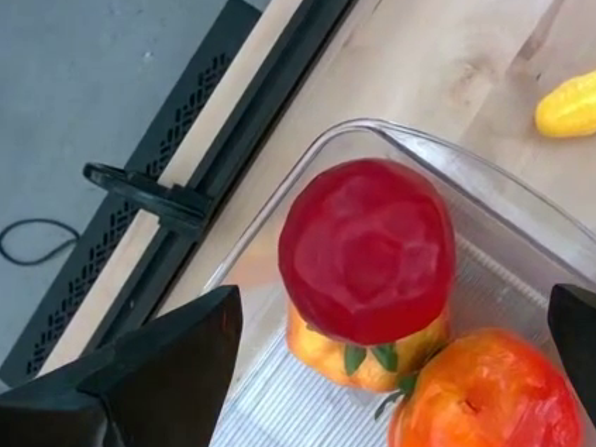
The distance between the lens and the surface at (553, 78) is 23.6 cm.
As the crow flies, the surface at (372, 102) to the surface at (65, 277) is 51.9 cm.
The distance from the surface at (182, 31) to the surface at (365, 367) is 120.5 cm.
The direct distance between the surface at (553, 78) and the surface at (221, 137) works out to 18.7 cm.
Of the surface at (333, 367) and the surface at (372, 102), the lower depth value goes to the surface at (333, 367).
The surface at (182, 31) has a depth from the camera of 121.7 cm.
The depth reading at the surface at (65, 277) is 62.8 cm.
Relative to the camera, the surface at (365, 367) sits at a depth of 19.7 cm.
